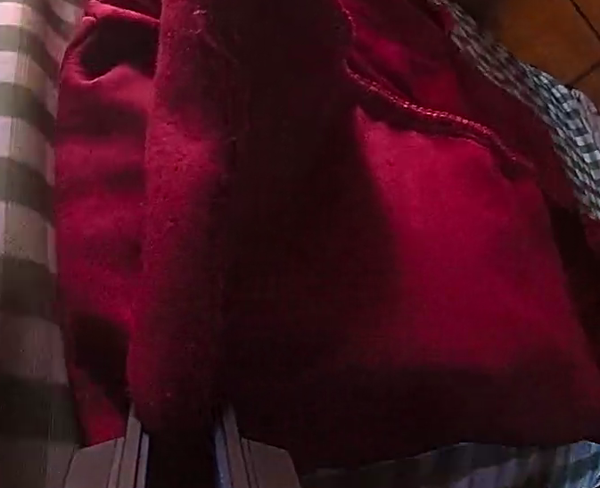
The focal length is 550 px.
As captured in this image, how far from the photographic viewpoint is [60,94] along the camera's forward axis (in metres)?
0.179

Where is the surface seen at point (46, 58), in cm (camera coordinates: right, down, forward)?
(-8.9, -7.0, 17.7)

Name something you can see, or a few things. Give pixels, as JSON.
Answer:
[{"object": "red garment", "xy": [335, 210]}]

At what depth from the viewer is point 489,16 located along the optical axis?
2.451 ft

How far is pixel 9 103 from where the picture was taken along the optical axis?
15.0 cm

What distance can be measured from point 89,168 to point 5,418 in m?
0.087

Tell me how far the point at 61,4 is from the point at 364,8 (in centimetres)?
21.0

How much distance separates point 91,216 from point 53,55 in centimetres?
7.1

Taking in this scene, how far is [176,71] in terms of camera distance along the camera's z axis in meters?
0.133

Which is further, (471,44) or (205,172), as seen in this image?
(471,44)

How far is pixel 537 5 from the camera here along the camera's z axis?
0.734 meters

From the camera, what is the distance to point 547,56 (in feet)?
2.710

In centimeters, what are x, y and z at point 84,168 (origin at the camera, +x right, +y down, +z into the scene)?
(-6.9, -2.6, 16.8)

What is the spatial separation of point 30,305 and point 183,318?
4.9 cm

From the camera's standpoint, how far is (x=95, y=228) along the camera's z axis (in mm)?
158

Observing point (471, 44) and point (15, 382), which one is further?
point (471, 44)

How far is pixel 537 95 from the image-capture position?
0.705 metres

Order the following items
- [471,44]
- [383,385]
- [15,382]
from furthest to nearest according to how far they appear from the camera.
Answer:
1. [471,44]
2. [383,385]
3. [15,382]
